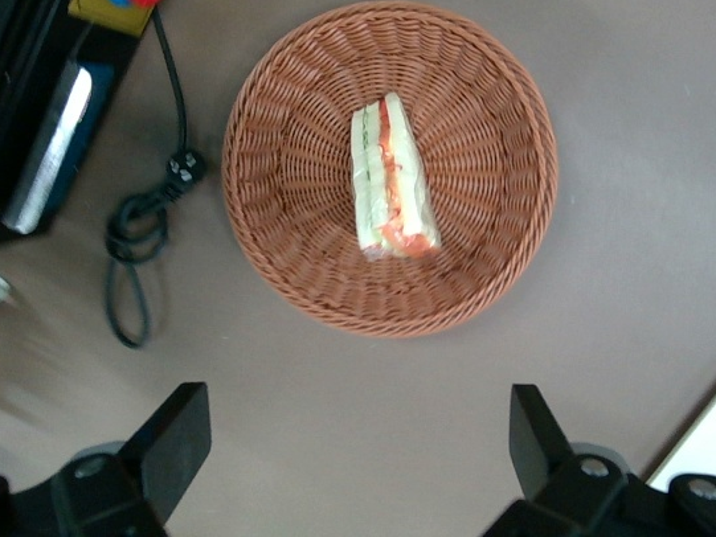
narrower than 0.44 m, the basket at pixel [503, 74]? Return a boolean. true
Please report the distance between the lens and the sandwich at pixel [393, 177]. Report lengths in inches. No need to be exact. approximately 16 in
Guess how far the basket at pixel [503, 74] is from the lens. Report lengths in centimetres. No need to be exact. approximately 42 cm
